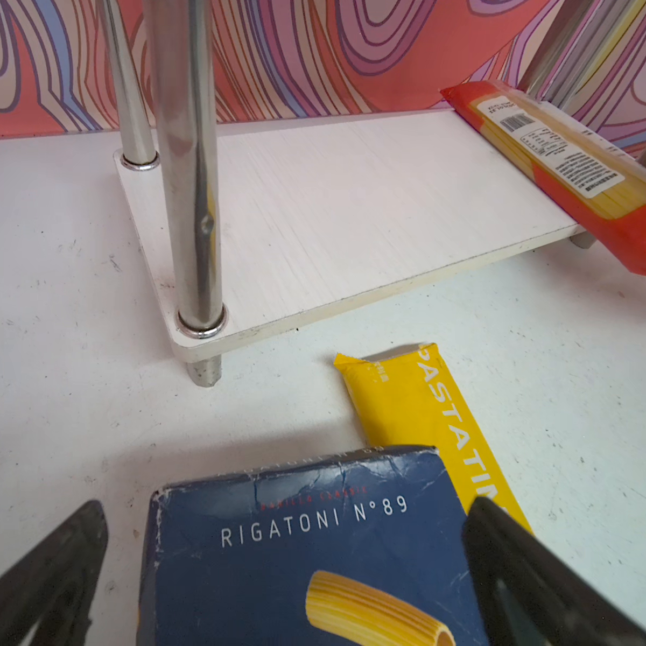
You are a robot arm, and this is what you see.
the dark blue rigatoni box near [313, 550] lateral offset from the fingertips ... right by 0.014 m
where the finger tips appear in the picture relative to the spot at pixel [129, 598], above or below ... above
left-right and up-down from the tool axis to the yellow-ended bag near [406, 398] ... right by 0.086 m, down by 0.069 m
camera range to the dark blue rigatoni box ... 0.154 m
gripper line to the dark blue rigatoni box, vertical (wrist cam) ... down by 0.065 m
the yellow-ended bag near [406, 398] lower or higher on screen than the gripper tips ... higher
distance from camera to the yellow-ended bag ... 0.246 m
